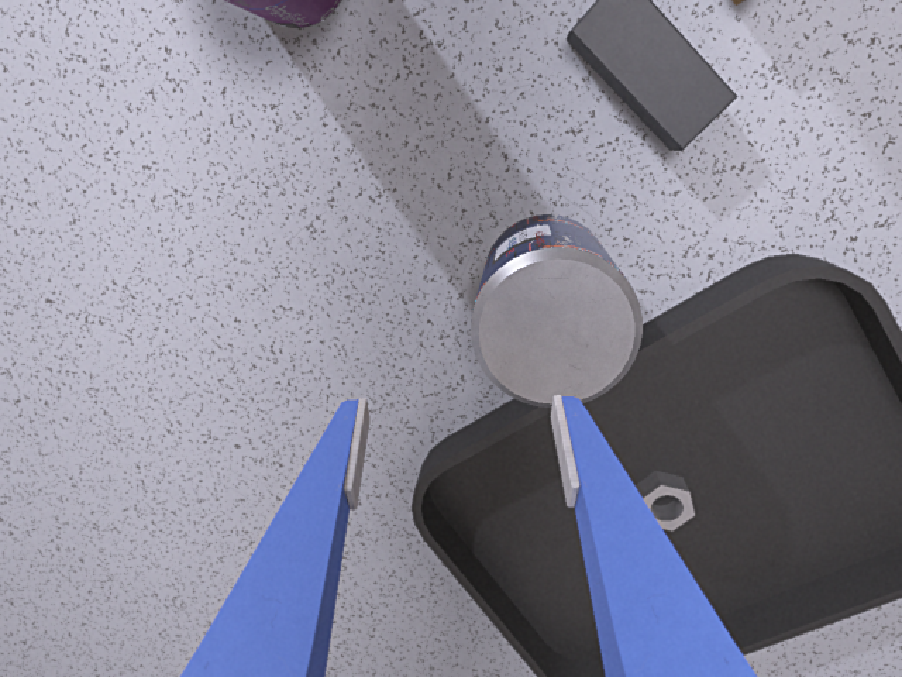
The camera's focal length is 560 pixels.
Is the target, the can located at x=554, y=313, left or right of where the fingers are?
right
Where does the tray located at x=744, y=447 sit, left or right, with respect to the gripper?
right
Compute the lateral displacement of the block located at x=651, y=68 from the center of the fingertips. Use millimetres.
right by 97 mm
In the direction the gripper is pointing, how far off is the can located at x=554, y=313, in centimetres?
approx. 9.6 cm
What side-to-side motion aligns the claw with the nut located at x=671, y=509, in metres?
right by 0.147 m
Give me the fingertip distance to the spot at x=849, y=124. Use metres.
approx. 0.295 m
